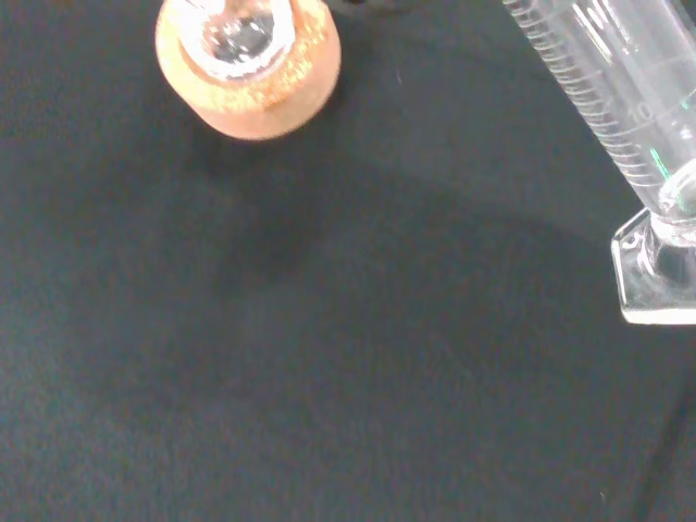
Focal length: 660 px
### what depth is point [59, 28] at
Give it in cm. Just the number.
34.8

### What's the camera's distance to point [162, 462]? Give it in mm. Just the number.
289

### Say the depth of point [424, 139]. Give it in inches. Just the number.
11.8

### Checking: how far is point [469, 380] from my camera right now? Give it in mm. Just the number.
274

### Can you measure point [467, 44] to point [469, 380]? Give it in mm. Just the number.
153

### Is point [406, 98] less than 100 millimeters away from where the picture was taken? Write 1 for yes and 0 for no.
0

